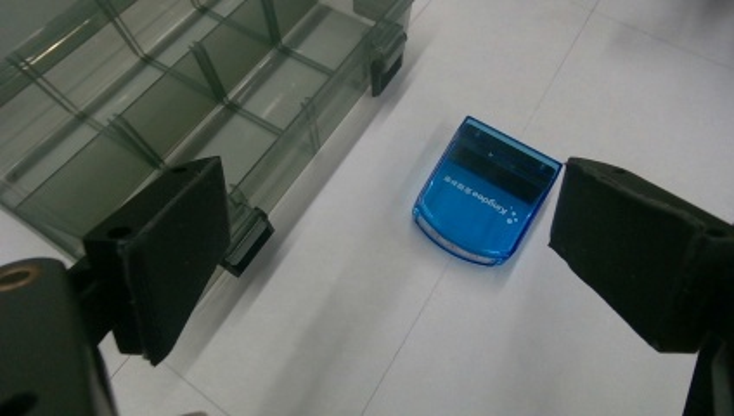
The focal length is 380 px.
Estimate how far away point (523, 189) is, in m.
0.169
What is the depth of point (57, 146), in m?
0.194
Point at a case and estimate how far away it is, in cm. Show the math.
Position in the image: (485, 193)
Endpoints: (450, 252), (514, 139)
Size in the image = √((514 − 450)² + (252 − 139)²) = 130 px
True size ≈ 6.2 cm
Depth = focal length × true size ÷ size in the image = 380 × 6.2 ÷ 130 = 18.1 cm
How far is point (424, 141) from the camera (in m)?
0.201
